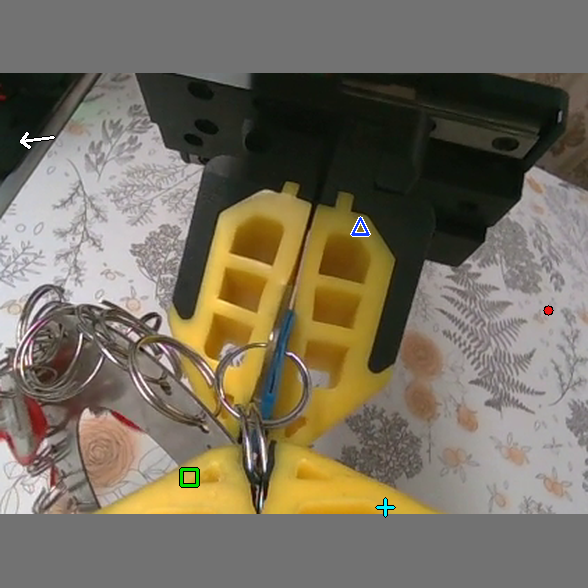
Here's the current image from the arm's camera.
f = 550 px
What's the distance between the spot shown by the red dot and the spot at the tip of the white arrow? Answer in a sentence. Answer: Going straight from the spot shown by the red dot to the spot at the tip of the white arrow covers 48.6 cm.
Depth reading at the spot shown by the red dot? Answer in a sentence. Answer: The spot shown by the red dot sits 54.1 cm from the camera.
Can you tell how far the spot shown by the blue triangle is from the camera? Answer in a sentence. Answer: The spot shown by the blue triangle is at a depth of 12.2 cm.
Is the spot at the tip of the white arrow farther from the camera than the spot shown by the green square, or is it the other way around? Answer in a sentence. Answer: Of the spot at the tip of the white arrow and the spot shown by the green square, the more distant from the viewpoint is the spot at the tip of the white arrow.
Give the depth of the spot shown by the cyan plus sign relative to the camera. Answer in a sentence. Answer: The z-distance from the camera to the spot shown by the cyan plus sign is 7.3 cm.
